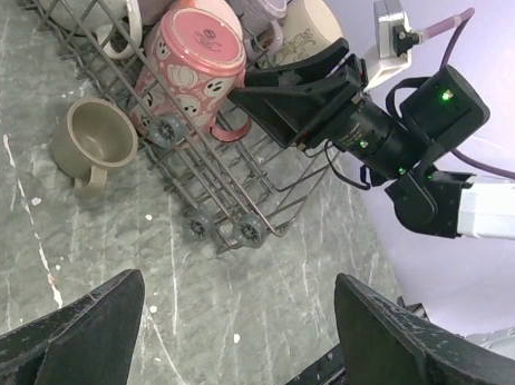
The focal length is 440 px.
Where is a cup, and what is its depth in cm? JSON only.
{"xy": [95, 141], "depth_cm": 41.8}
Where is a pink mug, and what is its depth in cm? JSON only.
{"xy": [194, 50], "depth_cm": 38.3}
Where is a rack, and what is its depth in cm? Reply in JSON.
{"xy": [271, 175], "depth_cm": 62.3}
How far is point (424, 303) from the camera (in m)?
0.817
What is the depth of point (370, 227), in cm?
78.8
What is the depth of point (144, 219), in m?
0.442
